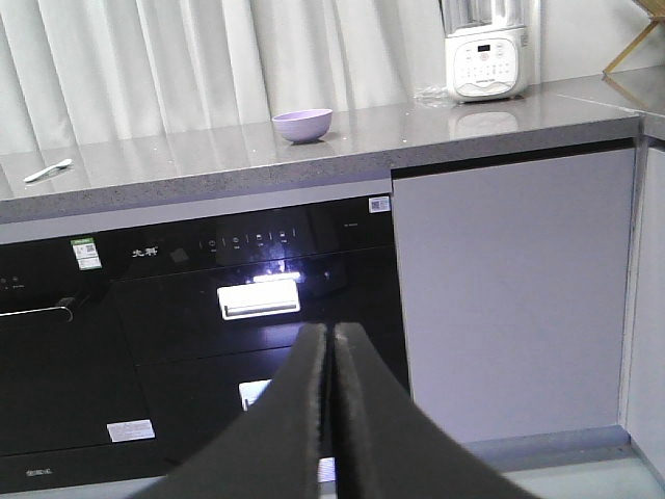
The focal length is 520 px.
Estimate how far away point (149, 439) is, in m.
1.21
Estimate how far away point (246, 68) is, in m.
1.52
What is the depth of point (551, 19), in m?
1.48
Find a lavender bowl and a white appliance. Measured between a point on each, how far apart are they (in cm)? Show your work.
Lavender bowl: at (298, 127), depth: about 108.7 cm
White appliance: at (488, 59), depth: about 126.1 cm
Offset in the image plane: about 48.9 cm
Depth offset = 126.1 - 108.7 = 17.4 cm
Straight-line distance = sqrt(offset in the image plane^2 + depth offset^2) = sqrt(48.9^2 + 17.4^2) = 51.9 cm
